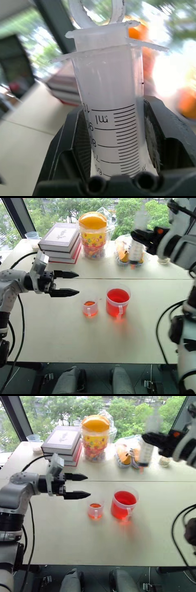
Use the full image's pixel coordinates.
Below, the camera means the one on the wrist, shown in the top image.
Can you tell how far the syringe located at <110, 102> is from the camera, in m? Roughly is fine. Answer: About 0.08 m.
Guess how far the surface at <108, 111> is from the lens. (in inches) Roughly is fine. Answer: 3 in, roughly.
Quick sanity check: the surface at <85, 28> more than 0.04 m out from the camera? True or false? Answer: true
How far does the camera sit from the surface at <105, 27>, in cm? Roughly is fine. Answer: Roughly 7 cm.
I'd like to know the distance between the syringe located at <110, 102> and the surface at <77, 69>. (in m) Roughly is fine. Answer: Just about 0.02 m.
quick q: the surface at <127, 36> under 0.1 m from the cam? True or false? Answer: true
